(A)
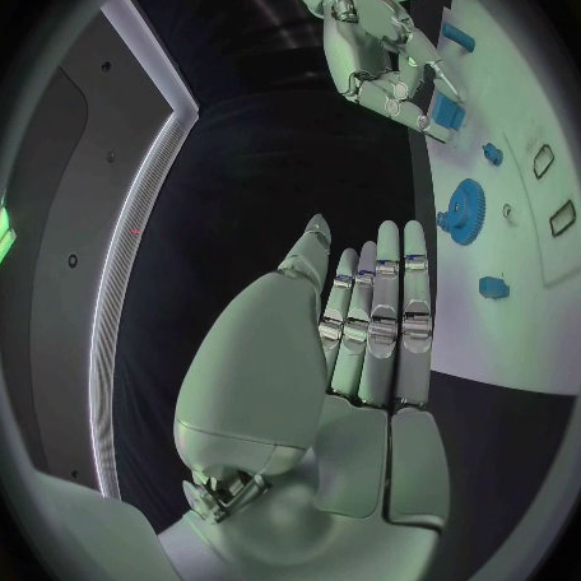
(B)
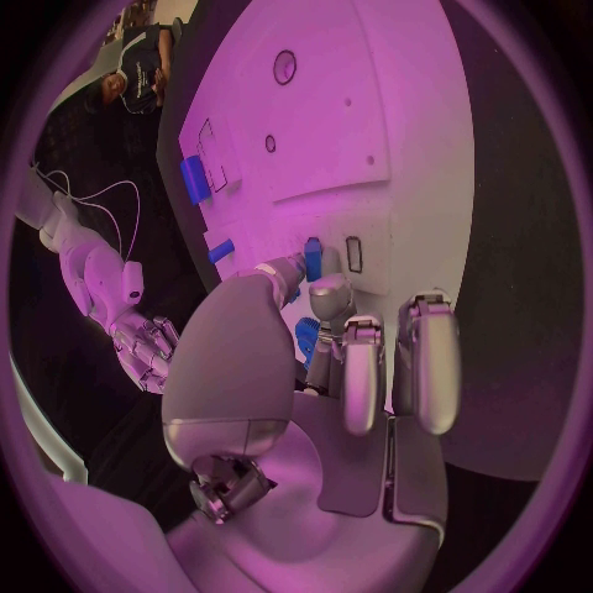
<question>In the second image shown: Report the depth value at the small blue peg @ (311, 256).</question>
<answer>13.4cm</answer>
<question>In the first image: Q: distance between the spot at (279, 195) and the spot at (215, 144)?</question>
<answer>56.4cm</answer>
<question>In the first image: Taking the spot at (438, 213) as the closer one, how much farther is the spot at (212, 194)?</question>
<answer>58.1cm</answer>
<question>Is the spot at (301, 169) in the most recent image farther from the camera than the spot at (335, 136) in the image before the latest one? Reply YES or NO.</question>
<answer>NO</answer>
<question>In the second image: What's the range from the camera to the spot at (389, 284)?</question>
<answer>12.2cm</answer>
